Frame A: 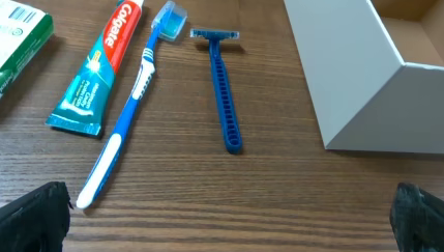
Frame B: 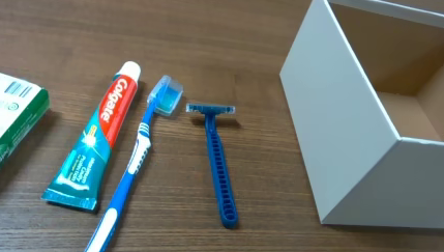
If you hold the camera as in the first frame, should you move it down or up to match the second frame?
Up

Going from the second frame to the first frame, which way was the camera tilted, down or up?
Down

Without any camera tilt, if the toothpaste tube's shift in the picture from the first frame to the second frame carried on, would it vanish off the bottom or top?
Bottom

